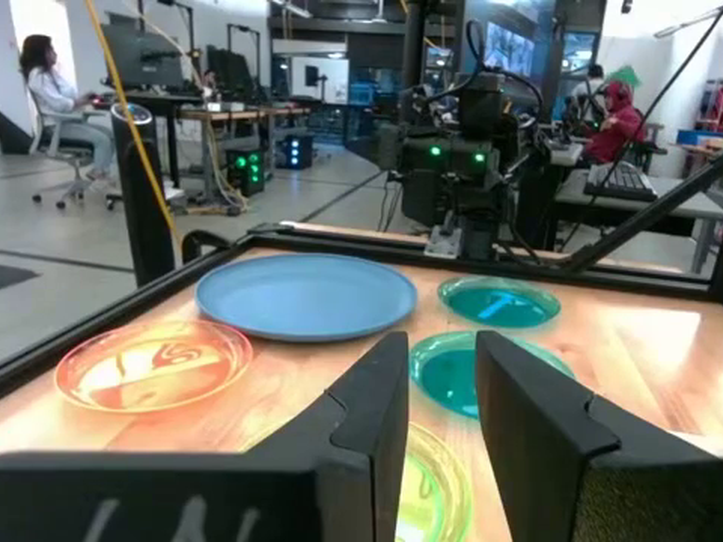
- nearest to cam (the spot at (x=309, y=158)|the spot at (x=417, y=271)): spot at (x=417, y=271)
- more remote of the spot at (x=189, y=304) and the spot at (x=285, y=194): spot at (x=285, y=194)
- the spot at (x=59, y=274) or the spot at (x=312, y=214) in front: spot at (x=59, y=274)
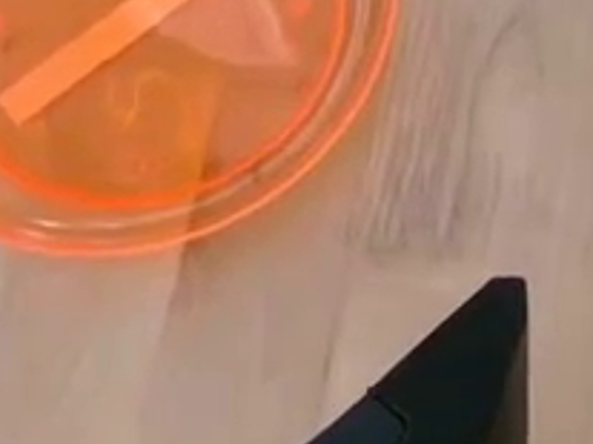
- more remote of the spot at (x=1, y=379) and the spot at (x=468, y=399): spot at (x=1, y=379)
- the spot at (x=147, y=21) or the spot at (x=571, y=385) in front: spot at (x=571, y=385)
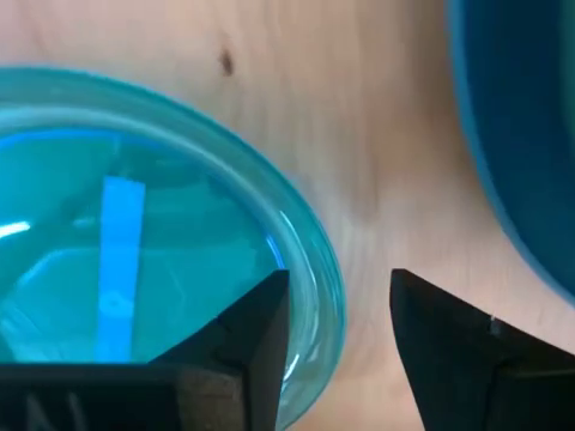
- more remote of the spot at (x=386, y=31) and the spot at (x=10, y=362): spot at (x=10, y=362)
- the spot at (x=18, y=357) or the spot at (x=80, y=201) in front: spot at (x=80, y=201)
